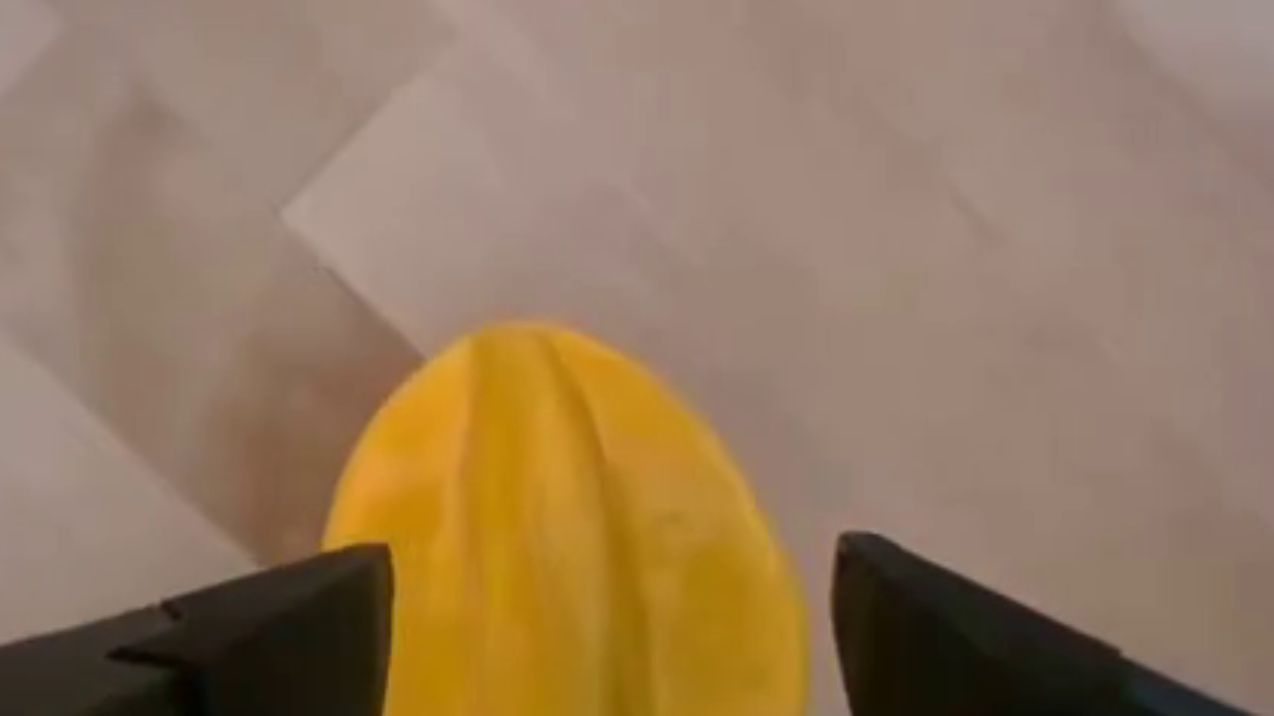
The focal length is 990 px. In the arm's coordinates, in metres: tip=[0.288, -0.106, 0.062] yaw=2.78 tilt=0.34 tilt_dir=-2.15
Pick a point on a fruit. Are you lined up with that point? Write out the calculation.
Fruit: at (559, 699)
Going straight down, the gripper lands at: (581, 571)
Gap right in the image ≈ -0.003 m
Gap up in the image ≈ -0.016 m
Image right, in the arm's axes = (cos(yaw), sin(yaw)) = (cos(2.78), sin(2.78)) = (-0.935, 0.354)
Image up, in the arm's axes = (-sin(yaw), cos(yaw)) = (-0.354, -0.935)
Move = gap right × image right + gap up × image up = -0.003 × (-0.935, 0.354) + (-0.016) × (-0.354, -0.935) = (0.008, 0.014) m
New position = tip + move = (0.288, -0.106) + (0.008, 0.014) = (0.296, -0.092) m
Distance to move = √(0.008² + 0.014²) = 0.016 m
Lined up (within 0.02 m)? 0.016 < 0.02, so yes
